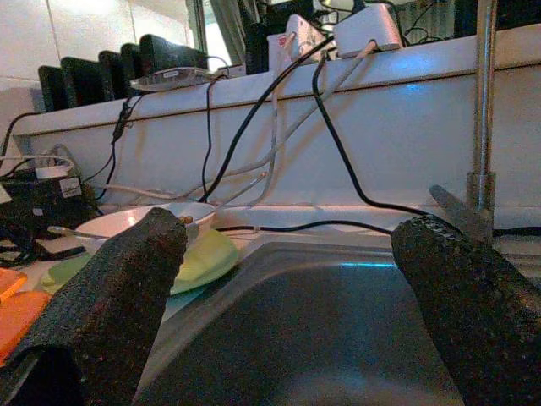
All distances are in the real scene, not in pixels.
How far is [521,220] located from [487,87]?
160mm

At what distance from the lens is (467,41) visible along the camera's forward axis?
0.363 metres

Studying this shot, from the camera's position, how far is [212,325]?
0.991ft

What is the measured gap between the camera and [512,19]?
0.356 metres

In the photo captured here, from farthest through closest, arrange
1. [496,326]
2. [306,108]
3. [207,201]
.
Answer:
[207,201], [306,108], [496,326]

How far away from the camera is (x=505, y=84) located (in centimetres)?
36.3

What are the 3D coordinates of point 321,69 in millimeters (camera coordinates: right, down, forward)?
(65, -163, 419)

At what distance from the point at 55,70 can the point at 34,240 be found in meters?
0.435

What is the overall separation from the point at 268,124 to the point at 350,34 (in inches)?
6.17

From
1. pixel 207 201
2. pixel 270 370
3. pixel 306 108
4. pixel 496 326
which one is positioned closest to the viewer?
pixel 496 326

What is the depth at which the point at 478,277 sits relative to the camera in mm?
70

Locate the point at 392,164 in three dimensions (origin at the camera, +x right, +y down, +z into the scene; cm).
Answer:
(15.6, -4.7, 42.8)

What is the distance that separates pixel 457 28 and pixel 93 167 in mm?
659

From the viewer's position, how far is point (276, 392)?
1.206ft

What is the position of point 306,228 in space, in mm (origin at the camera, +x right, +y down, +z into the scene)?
(53, 39, 489)

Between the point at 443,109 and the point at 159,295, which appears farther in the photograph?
the point at 443,109

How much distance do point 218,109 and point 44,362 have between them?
491mm

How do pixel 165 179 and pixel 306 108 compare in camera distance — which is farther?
pixel 165 179

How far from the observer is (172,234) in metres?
0.090

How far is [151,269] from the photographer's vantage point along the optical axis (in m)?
0.079

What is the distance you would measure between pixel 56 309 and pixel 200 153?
496 millimetres

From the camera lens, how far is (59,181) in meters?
0.619
